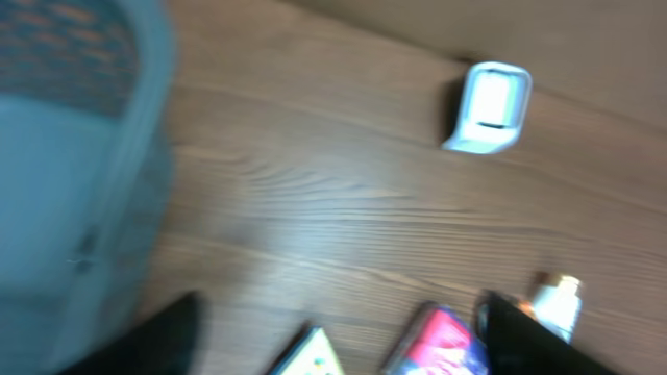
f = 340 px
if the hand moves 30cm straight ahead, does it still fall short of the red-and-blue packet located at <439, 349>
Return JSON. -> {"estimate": false}
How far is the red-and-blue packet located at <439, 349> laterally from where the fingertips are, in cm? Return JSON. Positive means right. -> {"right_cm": 13.9}
